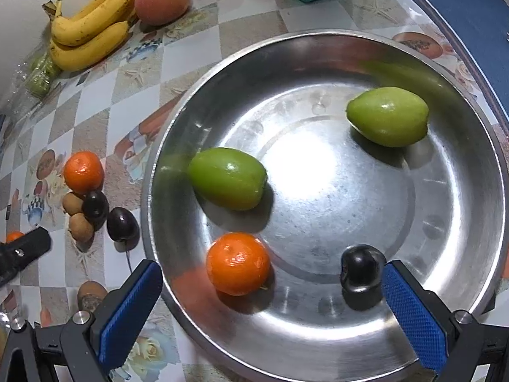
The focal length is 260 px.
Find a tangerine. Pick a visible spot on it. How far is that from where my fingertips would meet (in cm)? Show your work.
Where the fingertips would meet: at (271, 259), depth ~ 12.9 cm
Tangerine: at (239, 262), depth ~ 13.4 cm
Forward = object depth - fingertip depth = 13.4 - 12.9 = 0.5 cm
Right of the fingertips ~ -1.7 cm
Down from the fingertips ~ 0.3 cm
Straight-line distance = sqrt(forward**2 + right**2 + down**2) = sqrt(0.5**2 + (-1.7)**2 + 0.3**2) = 1.8 cm
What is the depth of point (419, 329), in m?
0.069
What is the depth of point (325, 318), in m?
0.142
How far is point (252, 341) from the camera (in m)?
0.131
